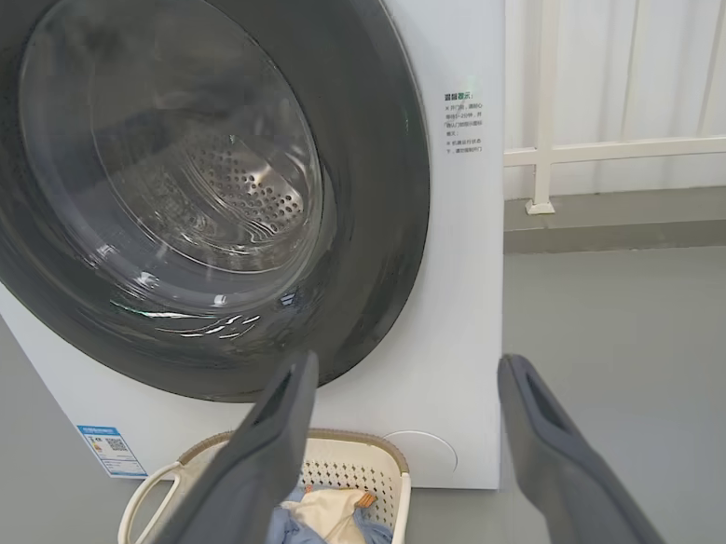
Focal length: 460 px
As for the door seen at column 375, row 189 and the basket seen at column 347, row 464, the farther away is the basket.
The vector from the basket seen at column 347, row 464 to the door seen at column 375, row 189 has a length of 13.8 in.
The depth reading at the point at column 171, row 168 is 19.3 in.
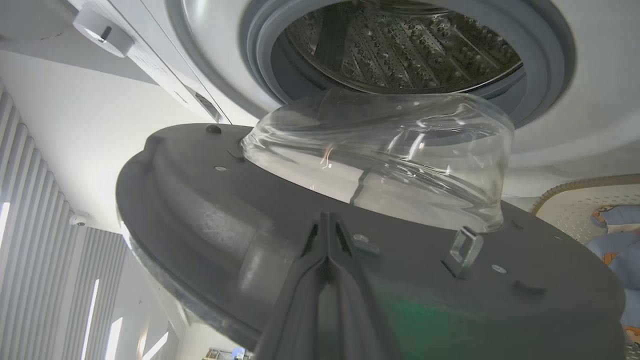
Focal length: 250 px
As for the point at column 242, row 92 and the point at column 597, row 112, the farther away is the point at column 242, row 92.
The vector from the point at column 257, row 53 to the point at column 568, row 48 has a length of 9.7 in.
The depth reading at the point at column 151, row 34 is 9.6 in.
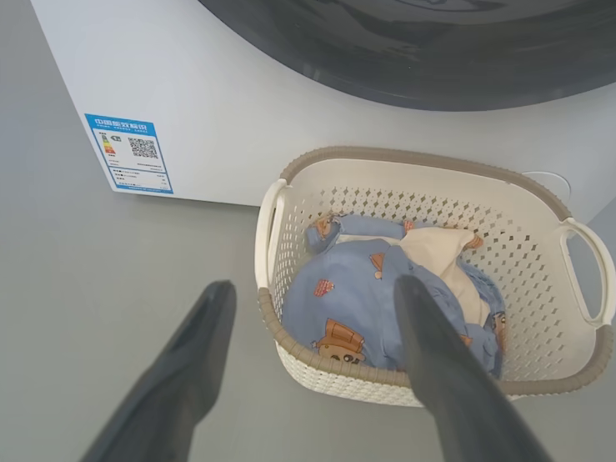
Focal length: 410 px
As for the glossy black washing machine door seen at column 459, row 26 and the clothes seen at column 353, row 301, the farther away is the clothes.
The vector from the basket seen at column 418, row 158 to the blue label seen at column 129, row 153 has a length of 11.9 in.
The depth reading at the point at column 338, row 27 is 11.1 in.
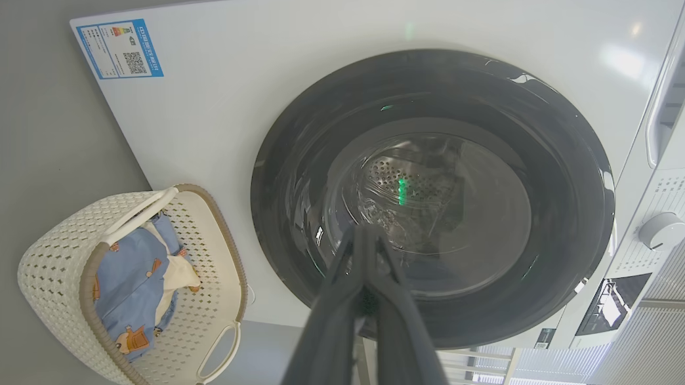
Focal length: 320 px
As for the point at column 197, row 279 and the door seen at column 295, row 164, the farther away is the point at column 197, row 279.
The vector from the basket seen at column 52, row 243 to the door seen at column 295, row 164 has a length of 11.3 in.
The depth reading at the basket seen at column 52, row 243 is 15.6 in.
